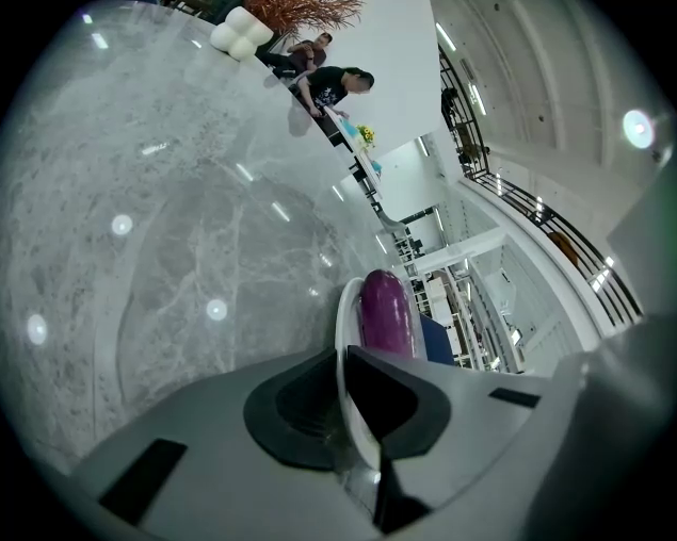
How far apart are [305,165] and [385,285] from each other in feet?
0.641

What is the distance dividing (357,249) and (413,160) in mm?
5632

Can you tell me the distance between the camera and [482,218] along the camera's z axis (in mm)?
2712

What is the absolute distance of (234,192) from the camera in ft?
0.311

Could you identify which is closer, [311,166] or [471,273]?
[311,166]

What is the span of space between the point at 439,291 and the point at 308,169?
2695mm

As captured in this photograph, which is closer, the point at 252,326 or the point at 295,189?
the point at 252,326

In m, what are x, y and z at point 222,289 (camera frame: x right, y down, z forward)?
(-0.060, 0.010, 0.073)

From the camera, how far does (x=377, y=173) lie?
1.247 meters

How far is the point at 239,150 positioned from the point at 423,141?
555.2 centimetres

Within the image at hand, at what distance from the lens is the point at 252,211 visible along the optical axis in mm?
104

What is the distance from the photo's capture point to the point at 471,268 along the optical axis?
7.381ft

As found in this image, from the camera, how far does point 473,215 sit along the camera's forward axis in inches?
122.82

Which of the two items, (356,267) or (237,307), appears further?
(356,267)

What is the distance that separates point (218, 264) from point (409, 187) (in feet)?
19.682

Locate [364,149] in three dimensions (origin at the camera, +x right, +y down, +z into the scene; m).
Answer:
(0.203, -0.975, 1.108)

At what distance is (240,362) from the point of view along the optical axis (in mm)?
67

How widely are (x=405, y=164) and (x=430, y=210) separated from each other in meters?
1.943

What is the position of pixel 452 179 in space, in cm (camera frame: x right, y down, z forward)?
(310.2, -248.9, 349.3)

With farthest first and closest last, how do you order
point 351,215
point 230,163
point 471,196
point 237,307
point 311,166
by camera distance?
1. point 471,196
2. point 351,215
3. point 311,166
4. point 230,163
5. point 237,307

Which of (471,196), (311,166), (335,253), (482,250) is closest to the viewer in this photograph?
(335,253)

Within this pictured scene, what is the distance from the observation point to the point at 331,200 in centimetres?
23.4

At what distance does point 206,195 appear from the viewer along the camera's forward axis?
0.251ft
